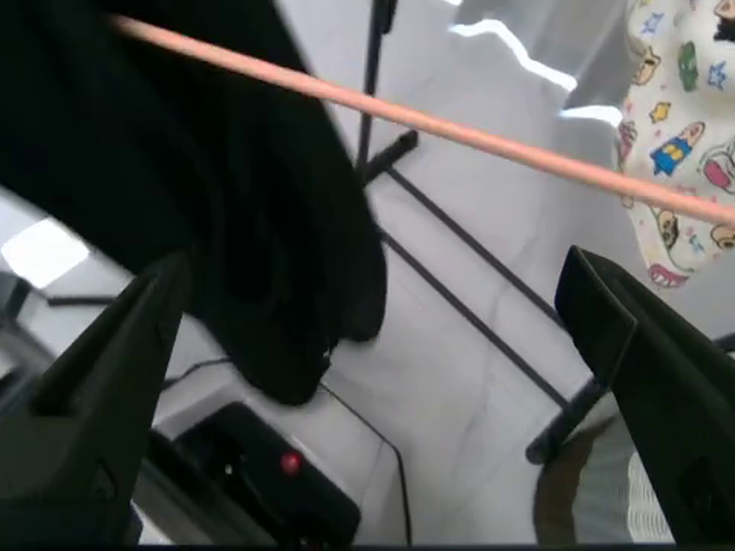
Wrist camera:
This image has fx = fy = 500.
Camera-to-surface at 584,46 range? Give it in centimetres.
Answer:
133.3 centimetres.
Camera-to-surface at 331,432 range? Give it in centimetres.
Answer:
78.5 centimetres.
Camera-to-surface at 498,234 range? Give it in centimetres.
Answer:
122.3 centimetres.
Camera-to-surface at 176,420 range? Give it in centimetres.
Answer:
75.8 centimetres.
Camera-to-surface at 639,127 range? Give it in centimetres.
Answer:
57.2 centimetres.
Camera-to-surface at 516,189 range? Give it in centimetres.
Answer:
127.2 centimetres.
